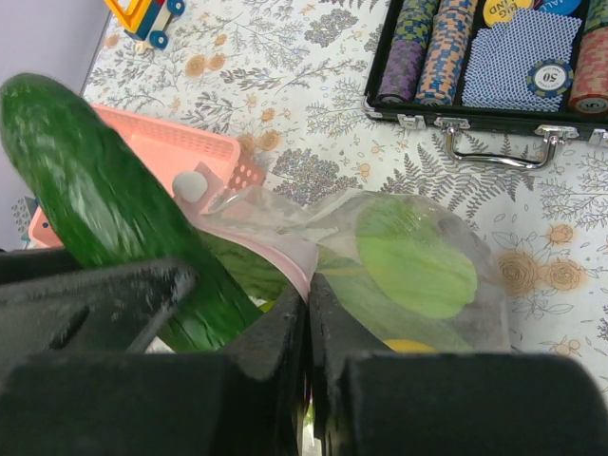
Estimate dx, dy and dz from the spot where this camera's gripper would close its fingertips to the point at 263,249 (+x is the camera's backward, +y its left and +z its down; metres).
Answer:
(-0.010, 0.017, -0.012)

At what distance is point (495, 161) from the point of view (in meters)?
0.41

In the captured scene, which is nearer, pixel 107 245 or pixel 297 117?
pixel 107 245

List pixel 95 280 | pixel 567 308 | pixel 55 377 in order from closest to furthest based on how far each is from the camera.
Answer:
1. pixel 55 377
2. pixel 95 280
3. pixel 567 308

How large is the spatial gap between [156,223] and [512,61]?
411 millimetres

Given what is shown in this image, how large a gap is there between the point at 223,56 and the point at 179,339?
1.834 ft

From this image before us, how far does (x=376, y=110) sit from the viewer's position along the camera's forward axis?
17.86 inches

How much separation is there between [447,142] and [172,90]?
17.18 inches

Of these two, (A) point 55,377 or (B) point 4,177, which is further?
(B) point 4,177

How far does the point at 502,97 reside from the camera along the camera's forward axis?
16.13 inches

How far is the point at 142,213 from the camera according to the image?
5.88 inches

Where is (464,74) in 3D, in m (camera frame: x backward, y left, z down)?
(-0.434, -0.170, -0.163)

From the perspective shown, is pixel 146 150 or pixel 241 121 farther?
pixel 146 150

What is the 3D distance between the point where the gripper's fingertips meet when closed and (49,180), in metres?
0.10

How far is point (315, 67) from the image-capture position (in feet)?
1.79

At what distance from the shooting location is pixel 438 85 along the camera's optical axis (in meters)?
0.42

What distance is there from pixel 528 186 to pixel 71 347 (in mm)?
412

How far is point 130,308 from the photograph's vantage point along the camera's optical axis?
0.14 metres

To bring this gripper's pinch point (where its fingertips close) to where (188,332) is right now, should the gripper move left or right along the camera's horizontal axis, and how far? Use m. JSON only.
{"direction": "left", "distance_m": 0.045}

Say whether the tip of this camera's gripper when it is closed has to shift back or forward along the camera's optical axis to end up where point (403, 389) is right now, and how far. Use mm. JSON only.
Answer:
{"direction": "back", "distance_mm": 118}

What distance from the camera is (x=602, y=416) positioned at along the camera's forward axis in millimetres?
30

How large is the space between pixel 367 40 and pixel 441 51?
12.9 centimetres

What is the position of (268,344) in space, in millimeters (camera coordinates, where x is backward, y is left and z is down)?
(-83, 7, 23)

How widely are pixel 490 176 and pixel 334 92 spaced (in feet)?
0.72

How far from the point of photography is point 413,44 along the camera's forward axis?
1.465ft

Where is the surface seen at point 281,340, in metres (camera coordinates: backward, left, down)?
(-0.085, 0.005, 0.023)

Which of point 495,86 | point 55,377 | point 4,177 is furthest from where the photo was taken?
point 4,177
